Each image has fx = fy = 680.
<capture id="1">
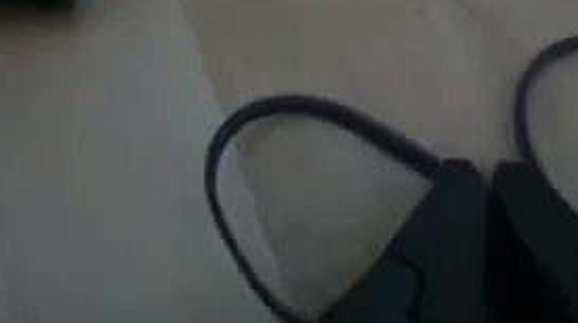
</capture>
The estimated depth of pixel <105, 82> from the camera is 0.113 m.
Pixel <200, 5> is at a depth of 0.111 m.
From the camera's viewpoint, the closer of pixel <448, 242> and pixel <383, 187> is pixel <448, 242>.
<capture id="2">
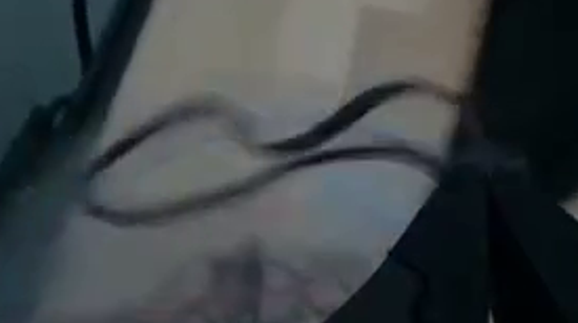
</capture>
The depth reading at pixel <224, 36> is 0.405 m.
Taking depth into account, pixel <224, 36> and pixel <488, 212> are 0.337 m apart.
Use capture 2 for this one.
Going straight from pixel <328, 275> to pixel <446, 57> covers 0.154 m.
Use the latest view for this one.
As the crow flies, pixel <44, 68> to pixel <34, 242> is 0.112 m.
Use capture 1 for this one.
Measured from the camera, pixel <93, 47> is 0.114 m away.
